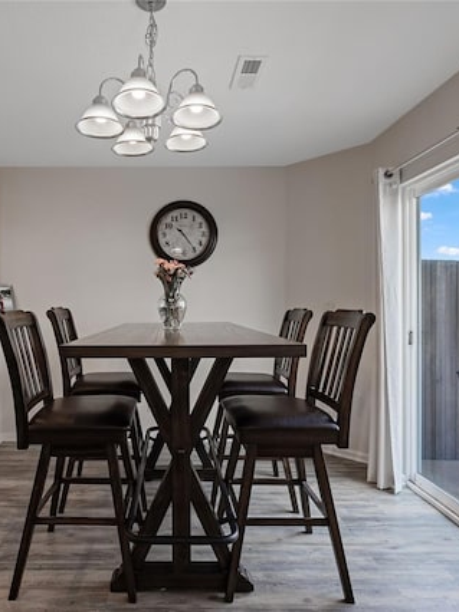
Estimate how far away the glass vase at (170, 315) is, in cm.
253.9
